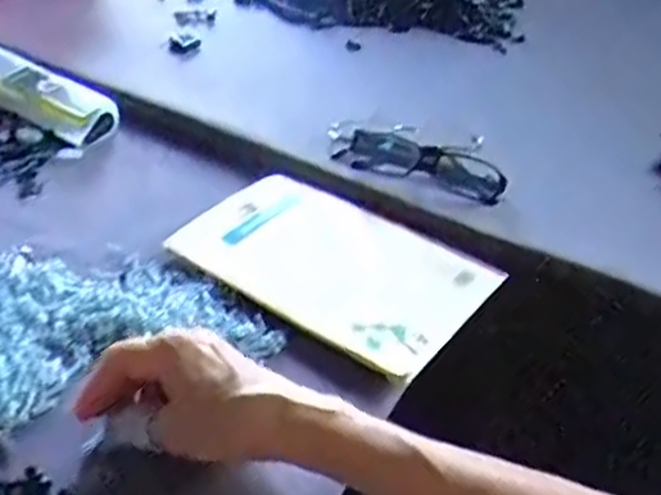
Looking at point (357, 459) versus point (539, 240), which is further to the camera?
point (539, 240)

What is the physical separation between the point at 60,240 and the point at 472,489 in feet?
1.194

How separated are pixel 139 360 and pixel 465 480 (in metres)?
0.172

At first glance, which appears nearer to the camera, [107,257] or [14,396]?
[14,396]

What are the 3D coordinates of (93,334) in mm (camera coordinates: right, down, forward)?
(-148, 54, 490)

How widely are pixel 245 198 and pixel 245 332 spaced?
0.134 m

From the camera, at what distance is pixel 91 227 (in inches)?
23.35

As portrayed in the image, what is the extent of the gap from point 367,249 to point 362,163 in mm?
113

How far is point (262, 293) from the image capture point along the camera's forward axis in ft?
1.728

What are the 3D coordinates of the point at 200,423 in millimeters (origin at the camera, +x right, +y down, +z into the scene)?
(-65, 89, 393)

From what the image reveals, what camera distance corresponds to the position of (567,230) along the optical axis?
5.089ft

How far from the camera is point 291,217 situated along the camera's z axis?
588 millimetres

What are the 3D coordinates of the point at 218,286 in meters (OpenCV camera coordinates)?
(-0.077, 0.027, 0.539)

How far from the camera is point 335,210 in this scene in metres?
0.609

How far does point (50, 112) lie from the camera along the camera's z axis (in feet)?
2.264

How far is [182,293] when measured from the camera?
1.703 feet

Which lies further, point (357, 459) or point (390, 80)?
point (390, 80)

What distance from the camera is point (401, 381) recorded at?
0.472 meters

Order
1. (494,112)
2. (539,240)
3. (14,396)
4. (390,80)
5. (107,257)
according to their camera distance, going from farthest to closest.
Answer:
(539,240) > (494,112) > (390,80) > (107,257) > (14,396)

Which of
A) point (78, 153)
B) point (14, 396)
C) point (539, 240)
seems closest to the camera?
point (14, 396)

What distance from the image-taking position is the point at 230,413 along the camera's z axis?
1.276 feet

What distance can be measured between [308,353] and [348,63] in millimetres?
466

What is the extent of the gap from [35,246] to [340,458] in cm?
30.3
